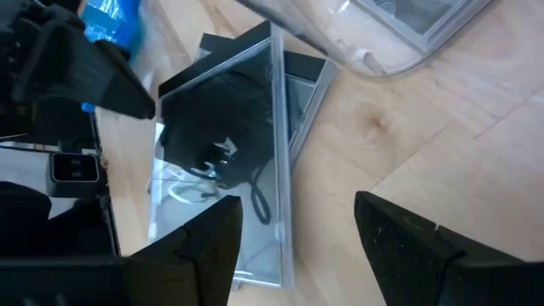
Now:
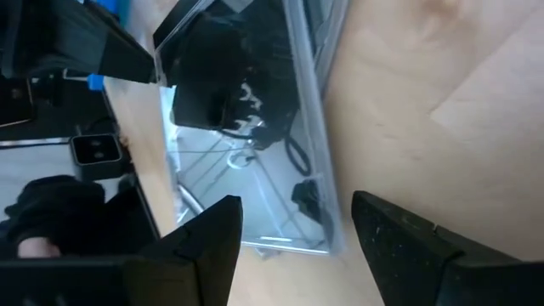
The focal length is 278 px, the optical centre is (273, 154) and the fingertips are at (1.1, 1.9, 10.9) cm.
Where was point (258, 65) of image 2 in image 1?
[244, 125]
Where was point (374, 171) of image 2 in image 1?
[324, 229]
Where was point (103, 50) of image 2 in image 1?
[106, 87]
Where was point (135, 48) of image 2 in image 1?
[137, 90]
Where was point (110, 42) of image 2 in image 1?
[115, 81]
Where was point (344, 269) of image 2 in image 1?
[291, 305]
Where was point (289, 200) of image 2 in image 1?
[254, 243]
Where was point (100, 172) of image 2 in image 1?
[73, 191]
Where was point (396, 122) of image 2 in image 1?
[344, 195]
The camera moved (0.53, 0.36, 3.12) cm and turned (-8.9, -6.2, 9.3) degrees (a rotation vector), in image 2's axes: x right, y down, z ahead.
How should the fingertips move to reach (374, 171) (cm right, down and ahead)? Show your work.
In image 1: (324, 229)
Lens distortion: small
Without the rotation = (324, 229) rotated by (8.9, 6.2, -9.3) degrees = (362, 174)
Disparity in x = 362 - 374 = -12 px
Pixels from centre = 362 - 273 = 89 px
Depth = (focal length * move right - pixels from centre * move ahead) / disparity = (278 * 0.53 - 89 * 3.12) / (-12) = (147.34 - 277.68) / (-12) = -130.34 / (-12) = 10.9 cm
Right of the camera = (x - centre x) * depth / focal length = (374 - 273) * 10.9 / 278 = 4.0 cm
Down from the camera = (y - centre y) * depth / focal length = (171 - 154) * 10.9 / 278 = 0.7 cm
From the fingertips = (right, down, depth) - fingertips = (4.0, 0.7, 10.9) - (1.1, 1.9, 10.9) = (2.9, -1.2, 0.0) cm
If I closed now, would that point be between the fingertips? maybe
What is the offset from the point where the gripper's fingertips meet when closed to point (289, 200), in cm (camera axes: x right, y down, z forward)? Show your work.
In image 1: (254, 243)
Lens distortion: small
Without the rotation = (254, 243) rotated by (8.9, 6.2, -9.3) degrees = (295, 197)
Disparity in x = 295 - 289 = 6 px, too small to triangulate
Depth by eye ~ 13.3 cm
Right of the camera = (x - centre x) * depth / focal length = (289 - 273) * 13.3 / 278 = 0.8 cm
Down from the camera = (y - centre y) * depth / focal length = (200 - 154) * 13.3 / 278 = 2.2 cm
From the fingertips = (right, down, depth) - fingertips = (0.8, 2.2, 13.3) - (1.1, 1.9, 10.9) = (-0.3, 0.3, 2.4) cm
If I closed now, would that point be between the fingertips? no
